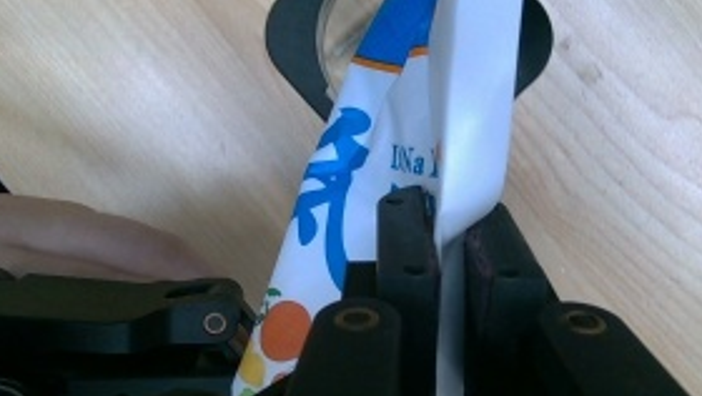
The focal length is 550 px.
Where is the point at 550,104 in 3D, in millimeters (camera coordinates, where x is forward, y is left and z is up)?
(244, -91, 43)

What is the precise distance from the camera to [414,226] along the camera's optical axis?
0.091m

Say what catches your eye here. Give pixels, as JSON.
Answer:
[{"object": "black-rimmed round container", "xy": [347, 33]}]

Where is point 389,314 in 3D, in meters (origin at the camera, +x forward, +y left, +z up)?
(0.074, -0.005, -0.016)

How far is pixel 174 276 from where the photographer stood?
6.32 inches

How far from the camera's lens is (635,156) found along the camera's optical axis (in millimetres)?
240

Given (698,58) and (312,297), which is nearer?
(312,297)

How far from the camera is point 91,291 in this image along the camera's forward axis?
129 mm

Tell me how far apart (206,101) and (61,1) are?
83mm

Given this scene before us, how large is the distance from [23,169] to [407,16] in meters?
0.234

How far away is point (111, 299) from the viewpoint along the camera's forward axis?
0.125 m

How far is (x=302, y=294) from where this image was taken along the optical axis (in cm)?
10.5

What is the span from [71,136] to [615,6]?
0.260 metres

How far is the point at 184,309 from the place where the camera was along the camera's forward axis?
123 millimetres

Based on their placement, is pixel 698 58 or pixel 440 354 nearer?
pixel 440 354

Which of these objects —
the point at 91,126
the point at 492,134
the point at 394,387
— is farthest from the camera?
the point at 91,126

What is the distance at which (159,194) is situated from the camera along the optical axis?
0.268m

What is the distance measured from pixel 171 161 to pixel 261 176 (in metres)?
0.044
